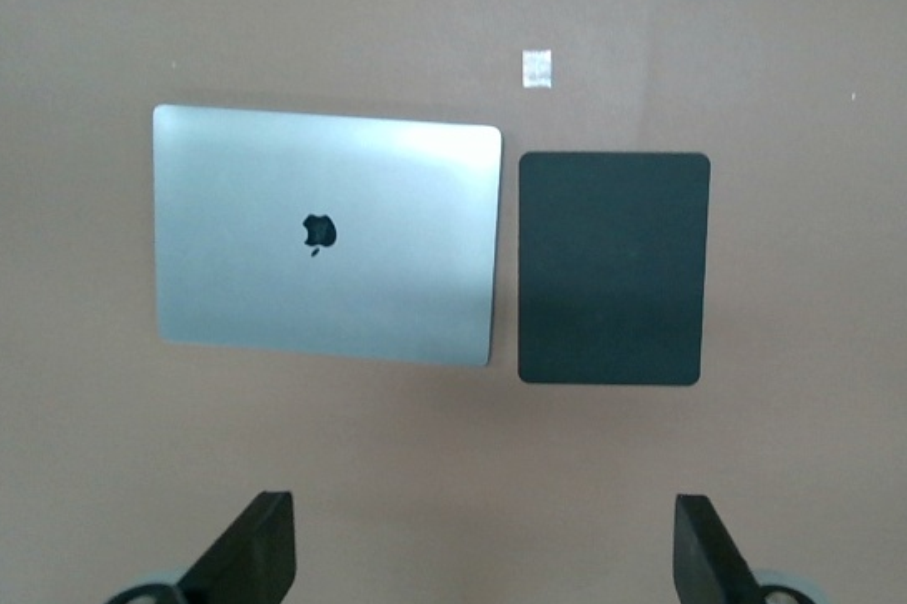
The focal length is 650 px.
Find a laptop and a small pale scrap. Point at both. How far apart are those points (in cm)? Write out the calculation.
Laptop: pixel (315, 233), depth ≈ 56.6 cm
Small pale scrap: pixel (538, 70), depth ≈ 54.5 cm
Offset across the image ≈ 23.8 cm
Depth offset = 56.6 - 54.5 = 2.1 cm
Distance = sqrt(offset across the image^2 + depth offset^2) = sqrt(23.8^2 + 2.1^2) = 23.9 cm
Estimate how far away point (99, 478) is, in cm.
62.0
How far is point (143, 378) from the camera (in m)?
0.603
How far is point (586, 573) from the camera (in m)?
0.614
